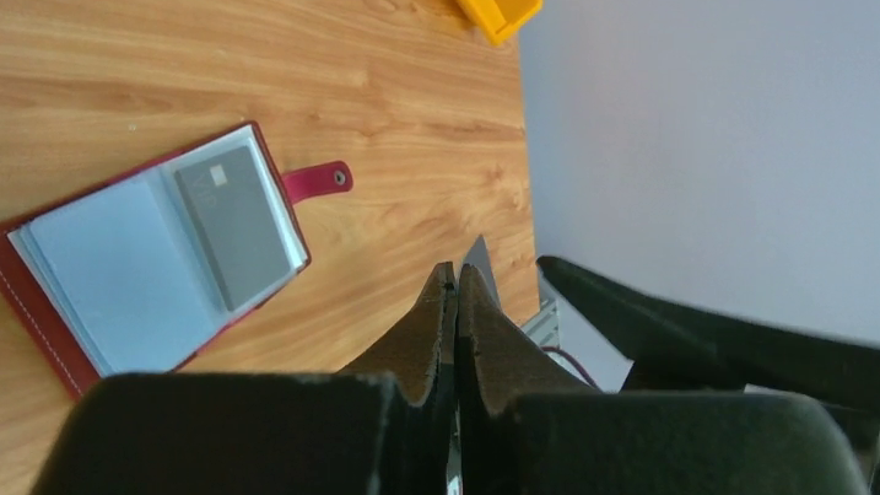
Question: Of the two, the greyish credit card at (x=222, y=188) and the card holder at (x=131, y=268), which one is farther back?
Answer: The greyish credit card.

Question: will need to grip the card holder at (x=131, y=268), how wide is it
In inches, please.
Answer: 3.9 in.

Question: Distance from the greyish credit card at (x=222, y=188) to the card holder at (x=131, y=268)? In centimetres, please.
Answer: 6.6 cm.

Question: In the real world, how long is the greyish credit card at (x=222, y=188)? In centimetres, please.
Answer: 8.3 cm.

